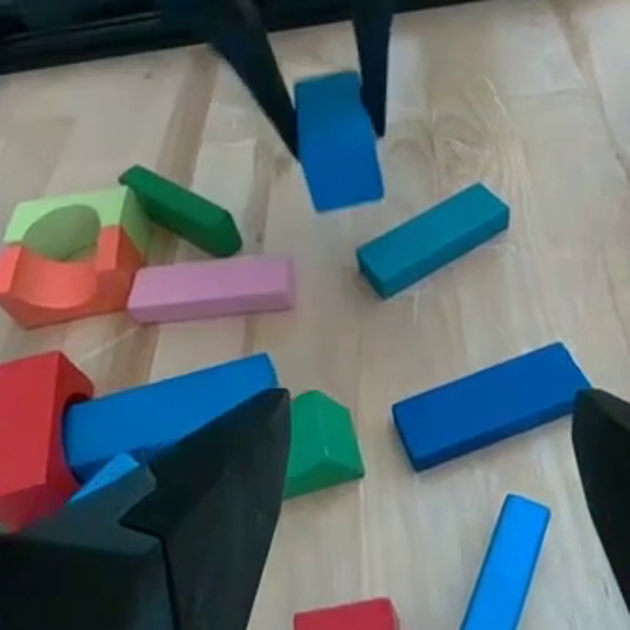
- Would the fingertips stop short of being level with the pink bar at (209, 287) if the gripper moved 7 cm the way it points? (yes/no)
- yes
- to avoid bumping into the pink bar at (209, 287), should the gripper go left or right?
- right
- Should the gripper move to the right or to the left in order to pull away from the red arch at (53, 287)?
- right
